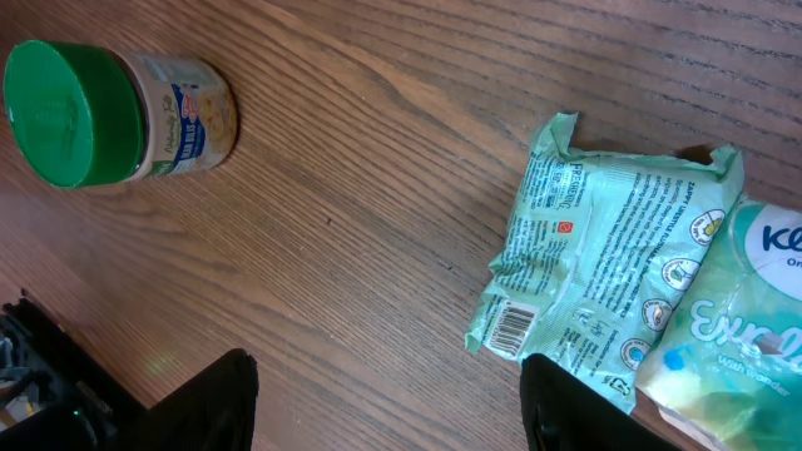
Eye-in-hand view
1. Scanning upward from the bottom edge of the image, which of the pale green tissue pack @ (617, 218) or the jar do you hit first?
The pale green tissue pack
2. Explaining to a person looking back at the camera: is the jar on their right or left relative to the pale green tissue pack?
Right
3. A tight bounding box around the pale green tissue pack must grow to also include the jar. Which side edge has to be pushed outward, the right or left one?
Left
